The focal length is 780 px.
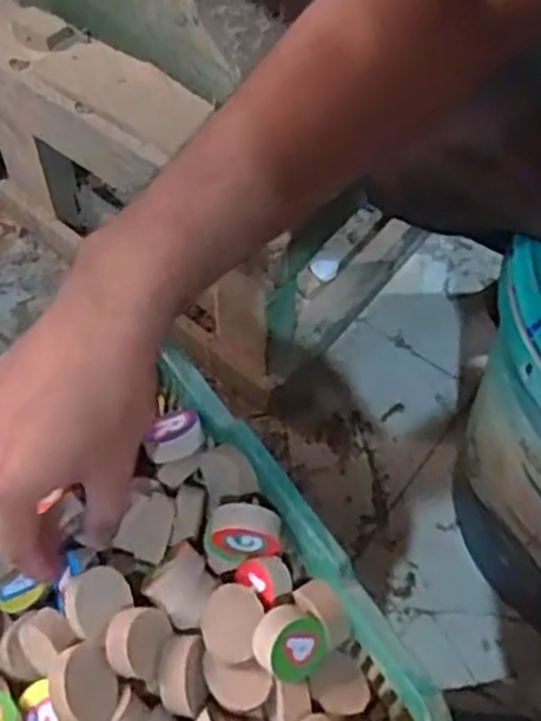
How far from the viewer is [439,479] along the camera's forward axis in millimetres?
871

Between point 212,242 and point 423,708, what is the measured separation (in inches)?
7.86

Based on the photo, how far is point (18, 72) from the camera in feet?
2.281

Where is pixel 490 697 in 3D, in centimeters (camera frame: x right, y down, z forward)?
(18.4, 28.0, 76.8)

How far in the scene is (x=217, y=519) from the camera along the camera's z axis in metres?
0.368

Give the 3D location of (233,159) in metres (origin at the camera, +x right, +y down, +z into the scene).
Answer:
(-0.016, -0.084, 0.317)

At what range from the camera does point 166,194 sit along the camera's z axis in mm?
318

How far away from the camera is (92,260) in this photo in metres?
0.313

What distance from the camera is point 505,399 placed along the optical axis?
63.3 centimetres

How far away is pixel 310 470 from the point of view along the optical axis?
0.869m

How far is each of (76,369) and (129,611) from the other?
12.0 cm

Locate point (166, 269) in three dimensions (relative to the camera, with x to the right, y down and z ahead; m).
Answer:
(-0.042, -0.037, 0.305)

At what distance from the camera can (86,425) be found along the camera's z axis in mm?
312

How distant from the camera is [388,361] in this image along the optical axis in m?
0.950
